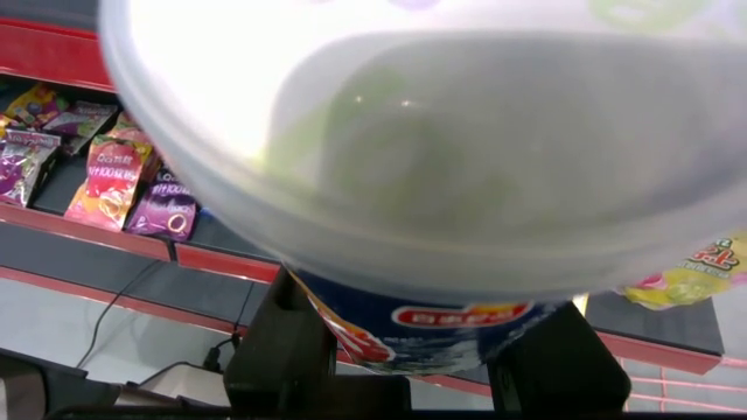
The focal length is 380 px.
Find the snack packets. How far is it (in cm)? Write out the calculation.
Location: (111, 175)
Edge pixels: (93, 224), (124, 140)
Span in pixels = √((124 − 93)² + (224 − 140)²) = 90 px
True span ≈ 16.0 cm
Depth = focal length × true span ÷ span in pixels = 380 × 16.0 ÷ 90 = 67.6 cm
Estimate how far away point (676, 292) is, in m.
0.557
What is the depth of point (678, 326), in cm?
58.9
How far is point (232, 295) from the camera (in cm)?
100.8
